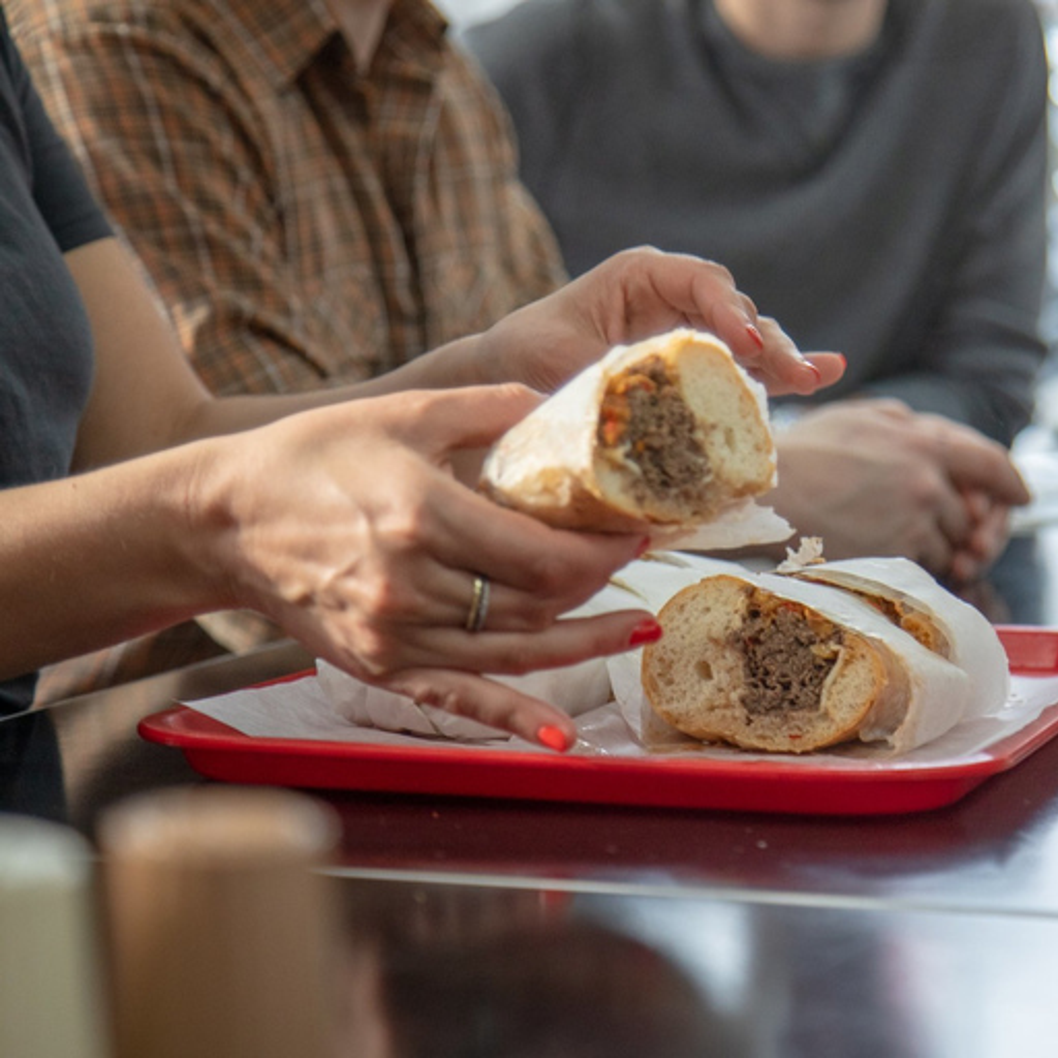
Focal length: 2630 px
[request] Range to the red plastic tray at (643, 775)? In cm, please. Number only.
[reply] 95.5
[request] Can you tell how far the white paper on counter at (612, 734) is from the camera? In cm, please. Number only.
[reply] 104.7
